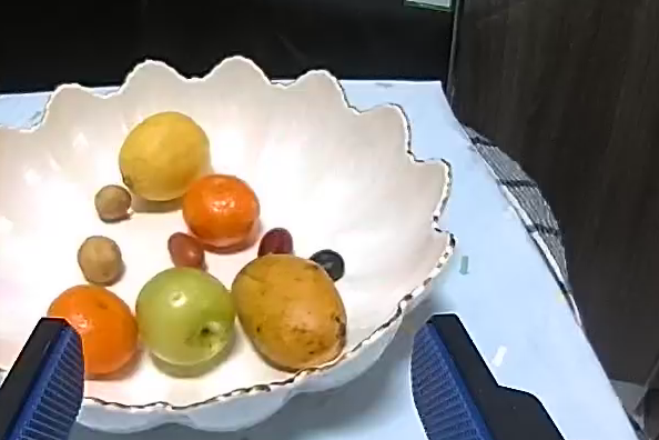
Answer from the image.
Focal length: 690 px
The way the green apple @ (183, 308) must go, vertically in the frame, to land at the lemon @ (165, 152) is up.
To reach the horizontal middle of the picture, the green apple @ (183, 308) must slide right.
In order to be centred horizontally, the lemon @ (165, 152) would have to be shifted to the right.
